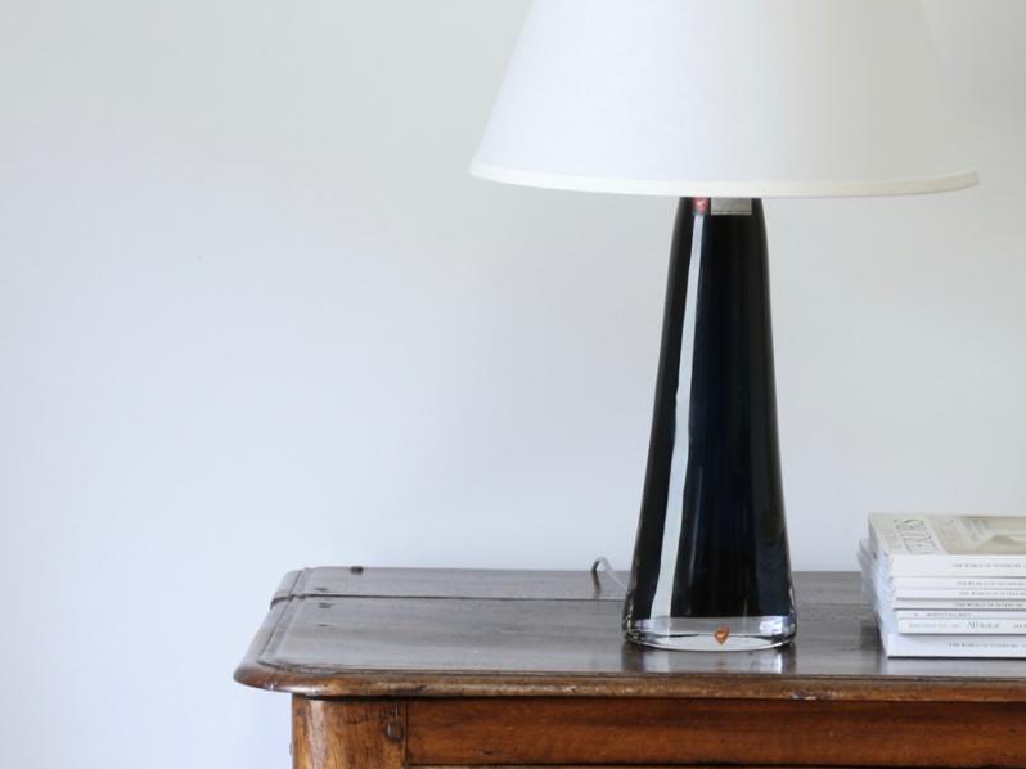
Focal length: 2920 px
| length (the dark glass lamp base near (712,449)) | 1 ft |
